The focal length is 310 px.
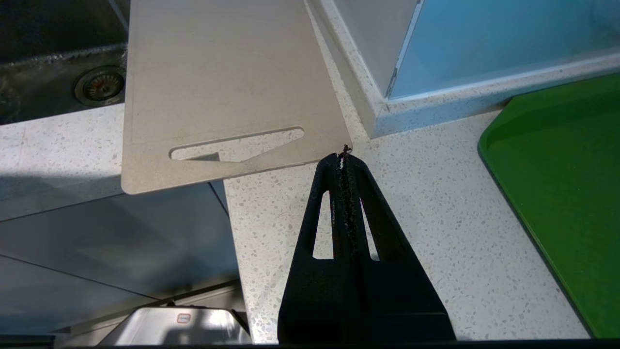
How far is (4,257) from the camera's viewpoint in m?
0.46

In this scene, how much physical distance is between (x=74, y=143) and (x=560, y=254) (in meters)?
0.53

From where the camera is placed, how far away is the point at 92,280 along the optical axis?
2.184 ft

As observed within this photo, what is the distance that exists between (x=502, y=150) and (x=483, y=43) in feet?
0.44

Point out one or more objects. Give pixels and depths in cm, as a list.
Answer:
- cutting board (217, 83): 39.2 cm

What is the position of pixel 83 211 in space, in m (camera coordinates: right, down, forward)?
(-0.299, 0.047, 0.404)

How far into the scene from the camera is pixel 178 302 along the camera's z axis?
1.07 metres

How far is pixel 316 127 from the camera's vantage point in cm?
36.6

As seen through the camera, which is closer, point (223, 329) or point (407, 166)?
point (407, 166)

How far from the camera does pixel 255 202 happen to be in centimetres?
32.5

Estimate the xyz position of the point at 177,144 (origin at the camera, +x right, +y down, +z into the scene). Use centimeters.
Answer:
(-15.3, -3.5, 35.1)

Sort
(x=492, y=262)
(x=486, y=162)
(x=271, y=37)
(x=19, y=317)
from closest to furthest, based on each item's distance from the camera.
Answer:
(x=492, y=262), (x=486, y=162), (x=271, y=37), (x=19, y=317)

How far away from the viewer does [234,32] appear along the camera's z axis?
43.2 cm

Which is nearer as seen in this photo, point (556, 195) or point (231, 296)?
point (556, 195)

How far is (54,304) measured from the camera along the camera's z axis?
2.437 feet

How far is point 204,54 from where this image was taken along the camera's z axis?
1.355 feet

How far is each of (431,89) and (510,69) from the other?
9.4 cm

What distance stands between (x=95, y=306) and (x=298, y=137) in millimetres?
870
